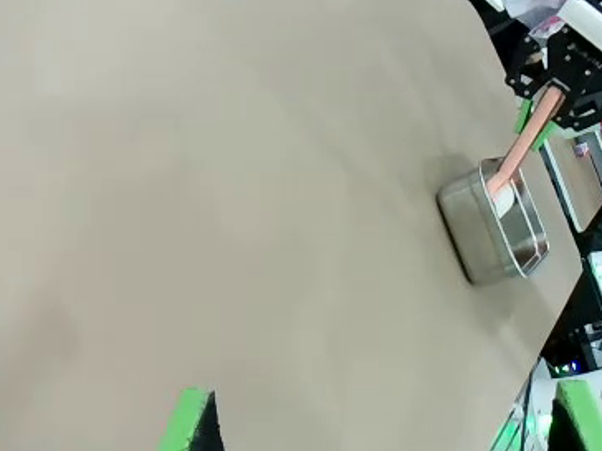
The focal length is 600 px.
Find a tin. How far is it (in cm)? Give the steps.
Pixel: (487, 225)
Endpoints: (472, 168), (514, 276)
Size in pixels = √((514 − 472)² + (276 − 168)²) = 116 px
Actual size ≈ 11.2 cm
Distance from the camera = focal length × actual size ÷ size in pixels = 600 × 11.2 ÷ 116 = 57.9 cm
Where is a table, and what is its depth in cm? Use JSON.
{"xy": [148, 124], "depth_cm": 29.7}
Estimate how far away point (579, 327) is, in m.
2.137
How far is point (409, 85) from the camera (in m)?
0.654
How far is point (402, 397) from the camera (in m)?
0.419
